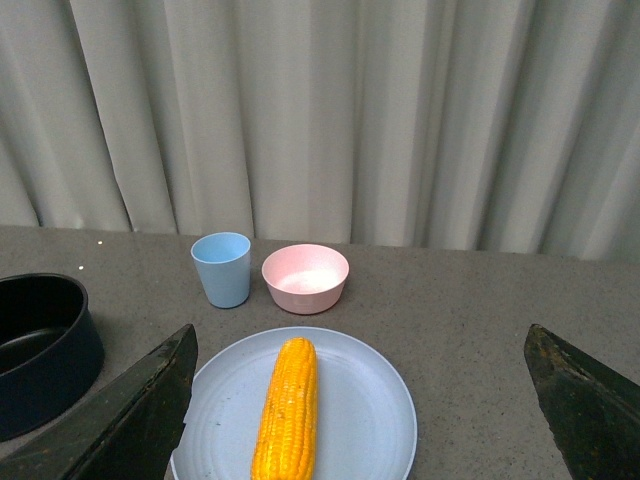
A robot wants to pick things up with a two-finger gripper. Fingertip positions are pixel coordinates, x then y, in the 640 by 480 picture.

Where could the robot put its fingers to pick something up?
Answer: [[192, 284], [259, 270]]

